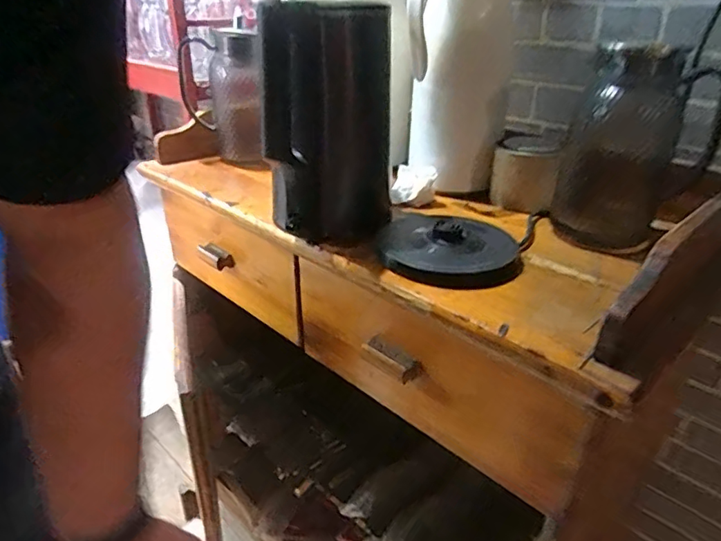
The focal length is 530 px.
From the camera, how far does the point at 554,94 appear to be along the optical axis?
29.29 inches

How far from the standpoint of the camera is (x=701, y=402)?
0.75 metres

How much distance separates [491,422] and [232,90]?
2.104 ft

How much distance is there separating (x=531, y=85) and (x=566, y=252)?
1.009 feet

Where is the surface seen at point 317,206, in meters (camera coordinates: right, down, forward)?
(-0.047, -0.069, 0.575)

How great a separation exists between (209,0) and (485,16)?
0.60 m

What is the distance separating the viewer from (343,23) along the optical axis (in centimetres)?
50.7

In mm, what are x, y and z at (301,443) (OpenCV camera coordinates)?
(-101, 296, 910)

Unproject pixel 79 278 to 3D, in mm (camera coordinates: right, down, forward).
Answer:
(-212, 6, 400)

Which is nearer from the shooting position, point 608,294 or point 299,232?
point 608,294

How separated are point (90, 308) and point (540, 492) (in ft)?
1.35

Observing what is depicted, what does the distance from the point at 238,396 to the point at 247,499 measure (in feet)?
0.77

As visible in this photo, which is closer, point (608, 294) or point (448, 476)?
point (608, 294)

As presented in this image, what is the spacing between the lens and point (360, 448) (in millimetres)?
888

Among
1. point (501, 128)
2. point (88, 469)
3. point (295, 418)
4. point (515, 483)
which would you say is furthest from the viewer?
point (295, 418)

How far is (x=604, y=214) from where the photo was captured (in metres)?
0.68

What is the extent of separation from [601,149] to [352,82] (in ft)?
1.02

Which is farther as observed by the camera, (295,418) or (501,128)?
(295,418)

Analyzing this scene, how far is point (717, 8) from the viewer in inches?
23.31

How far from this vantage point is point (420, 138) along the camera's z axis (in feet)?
2.57

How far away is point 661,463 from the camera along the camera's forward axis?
0.82 m

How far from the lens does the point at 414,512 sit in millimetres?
814

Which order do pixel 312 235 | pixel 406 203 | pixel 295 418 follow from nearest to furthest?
pixel 312 235
pixel 406 203
pixel 295 418
